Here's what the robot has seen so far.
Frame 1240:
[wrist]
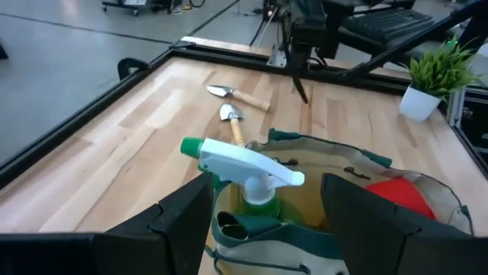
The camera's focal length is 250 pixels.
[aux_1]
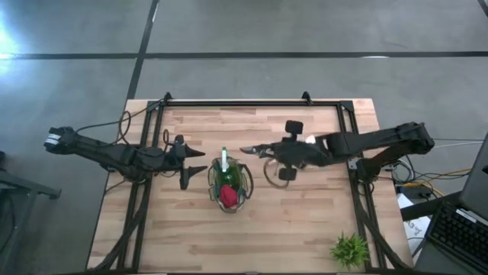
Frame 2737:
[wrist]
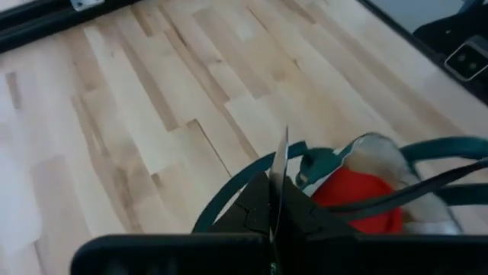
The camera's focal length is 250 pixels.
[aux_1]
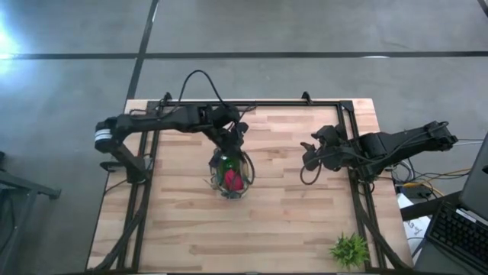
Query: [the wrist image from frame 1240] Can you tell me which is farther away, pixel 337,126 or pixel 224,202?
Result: I'd go with pixel 337,126.
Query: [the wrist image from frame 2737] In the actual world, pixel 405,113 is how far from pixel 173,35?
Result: Straight line: 38.0 centimetres.
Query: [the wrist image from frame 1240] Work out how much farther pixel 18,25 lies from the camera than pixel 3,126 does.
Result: It's 136.4 centimetres farther away.
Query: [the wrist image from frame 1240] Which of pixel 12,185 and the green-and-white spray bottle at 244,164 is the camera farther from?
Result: It's pixel 12,185.
